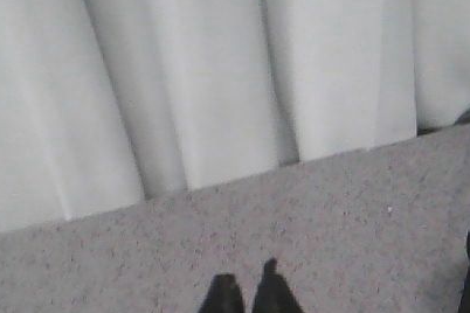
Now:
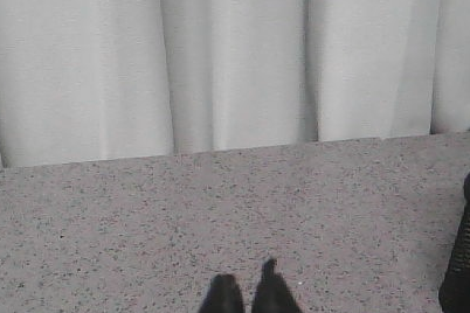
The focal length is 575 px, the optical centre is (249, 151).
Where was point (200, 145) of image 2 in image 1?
[172, 186]
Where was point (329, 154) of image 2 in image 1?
[312, 178]
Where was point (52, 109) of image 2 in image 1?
[2, 174]
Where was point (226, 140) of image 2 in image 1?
[199, 176]
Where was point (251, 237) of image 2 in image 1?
hidden
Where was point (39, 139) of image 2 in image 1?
out of view
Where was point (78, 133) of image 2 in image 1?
[37, 196]
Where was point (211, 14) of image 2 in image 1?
[163, 51]
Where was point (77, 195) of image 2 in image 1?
[43, 272]
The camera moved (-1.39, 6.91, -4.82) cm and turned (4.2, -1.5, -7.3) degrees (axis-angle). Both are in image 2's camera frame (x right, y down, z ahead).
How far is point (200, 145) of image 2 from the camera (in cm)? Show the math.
Match in image 1: (172, 186)
Lens distortion: small
Corrected for the turn = (172, 186) rotated by (-4.2, 1.5, 7.3) degrees = (180, 219)
Disparity in y = 219 − 145 = 74 px
Pixels from centre = 219 − 151 = 68 px
Depth = (focal length × move down − pixels from centre × move ahead) / disparity = (575 × 6.91 − 68 × (-4.82)) / 74 = (3973.25 − (-327.76)) / 74 = 4301.01 / 74 = 58.1 cm
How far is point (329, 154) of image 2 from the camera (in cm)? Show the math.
Match in image 1: (312, 178)
Lens distortion: small
Corrected for the turn = (312, 178) rotated by (-4.2, 1.5, 7.3) degrees = (321, 229)
Disparity in y = 229 − 154 = 75 px
Pixels from centre = 229 − 151 = 78 px
Depth = (focal length × move down − pixels from centre × move ahead) / disparity = (575 × 6.91 − 78 × (-4.82)) / 75 = (3973.25 − (-375.96)) / 75 = 4349.21 / 75 = 58.0 cm
